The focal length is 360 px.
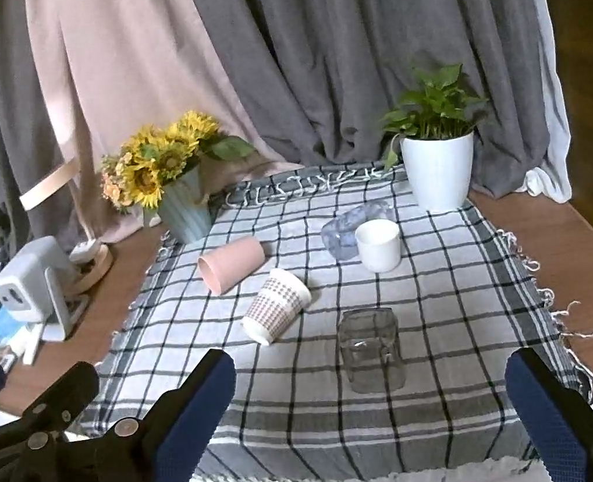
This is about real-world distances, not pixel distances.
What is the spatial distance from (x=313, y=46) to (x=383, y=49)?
14.8cm

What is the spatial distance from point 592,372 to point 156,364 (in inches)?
23.97

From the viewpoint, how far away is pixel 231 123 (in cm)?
79.8

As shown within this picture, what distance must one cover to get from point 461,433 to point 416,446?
0.051 metres

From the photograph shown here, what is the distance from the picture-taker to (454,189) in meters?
0.612

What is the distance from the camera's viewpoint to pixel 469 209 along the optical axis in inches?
24.32

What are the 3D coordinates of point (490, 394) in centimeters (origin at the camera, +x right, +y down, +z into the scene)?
(20.6, 17.1, 32.4)

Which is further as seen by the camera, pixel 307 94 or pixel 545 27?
pixel 307 94

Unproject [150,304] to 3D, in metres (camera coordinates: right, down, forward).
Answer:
(-0.287, 0.117, 0.647)

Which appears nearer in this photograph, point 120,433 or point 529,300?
point 120,433

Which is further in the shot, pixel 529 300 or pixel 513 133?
pixel 513 133

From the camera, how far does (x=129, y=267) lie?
80.8cm

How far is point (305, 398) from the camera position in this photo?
0.399 m

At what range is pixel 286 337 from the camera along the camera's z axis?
493 mm

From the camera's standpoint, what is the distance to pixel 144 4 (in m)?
0.617

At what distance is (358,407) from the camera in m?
0.370

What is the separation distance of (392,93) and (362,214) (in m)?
0.308

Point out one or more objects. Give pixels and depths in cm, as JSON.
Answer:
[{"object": "checked cloth", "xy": [440, 272], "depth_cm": 51.1}, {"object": "potted plant", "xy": [437, 173], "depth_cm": 59.3}]
